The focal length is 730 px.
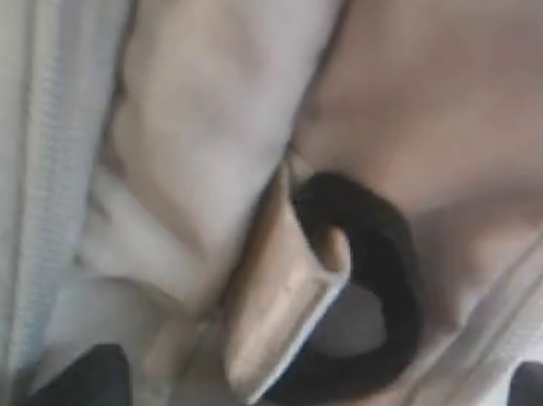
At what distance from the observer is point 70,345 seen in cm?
12.2

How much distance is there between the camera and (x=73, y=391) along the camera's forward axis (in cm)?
9.9

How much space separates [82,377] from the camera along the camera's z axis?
0.339 feet

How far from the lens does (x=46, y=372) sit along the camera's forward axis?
120mm

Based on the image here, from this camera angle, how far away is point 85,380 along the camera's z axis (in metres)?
0.10

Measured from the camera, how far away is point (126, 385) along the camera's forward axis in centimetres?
11.8
